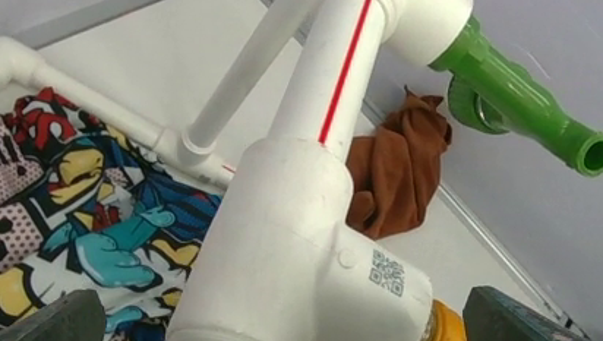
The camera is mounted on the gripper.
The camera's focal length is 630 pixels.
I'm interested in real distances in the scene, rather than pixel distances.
est. distance the point at (378, 171) to the point at (30, 201) - 384mm.
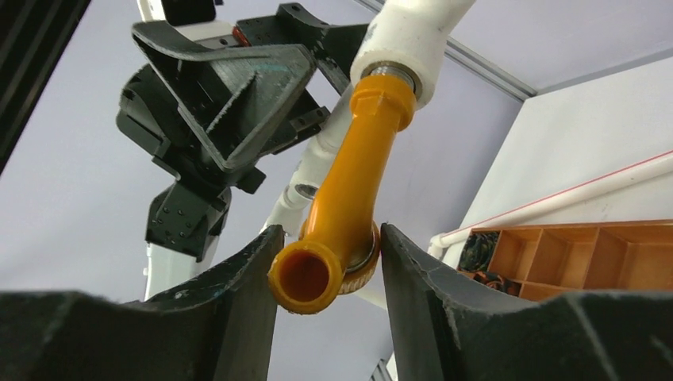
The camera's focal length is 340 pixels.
est. distance the point at (465, 318) to the point at (22, 63) - 2062mm.
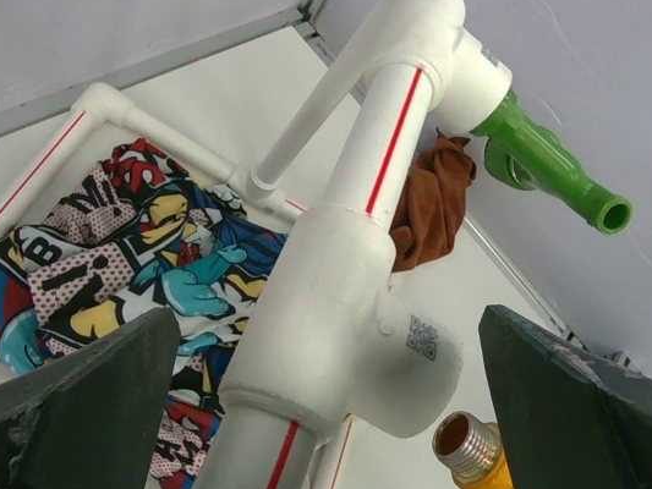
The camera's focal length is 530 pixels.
est. distance the point at (384, 143) to the point at (250, 264) - 358mm.
